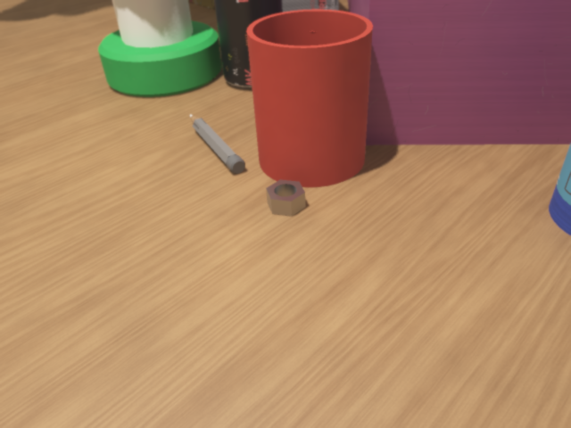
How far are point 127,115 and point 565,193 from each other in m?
0.30

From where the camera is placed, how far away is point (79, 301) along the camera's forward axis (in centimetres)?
22.0

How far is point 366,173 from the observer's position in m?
0.29

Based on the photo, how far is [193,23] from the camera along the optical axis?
44.0 centimetres

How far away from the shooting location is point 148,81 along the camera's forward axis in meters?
0.39

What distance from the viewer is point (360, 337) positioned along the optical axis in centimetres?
19.7

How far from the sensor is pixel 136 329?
0.675ft

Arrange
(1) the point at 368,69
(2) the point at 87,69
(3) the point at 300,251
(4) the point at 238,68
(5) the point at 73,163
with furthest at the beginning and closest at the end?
(2) the point at 87,69, (4) the point at 238,68, (5) the point at 73,163, (1) the point at 368,69, (3) the point at 300,251

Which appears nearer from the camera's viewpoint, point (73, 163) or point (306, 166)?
point (306, 166)

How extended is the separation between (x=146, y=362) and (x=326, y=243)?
0.10 m

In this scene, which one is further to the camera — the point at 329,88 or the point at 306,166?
the point at 306,166

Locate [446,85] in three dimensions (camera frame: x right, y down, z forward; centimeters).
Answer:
(9.7, -7.8, 29.2)

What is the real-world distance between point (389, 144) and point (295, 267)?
129mm

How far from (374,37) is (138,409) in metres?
0.23

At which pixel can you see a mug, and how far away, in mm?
[310, 94], 249 mm

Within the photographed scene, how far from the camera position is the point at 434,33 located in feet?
0.90

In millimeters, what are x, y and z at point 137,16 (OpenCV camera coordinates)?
(-115, -154, 378)

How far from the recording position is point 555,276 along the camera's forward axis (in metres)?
0.22
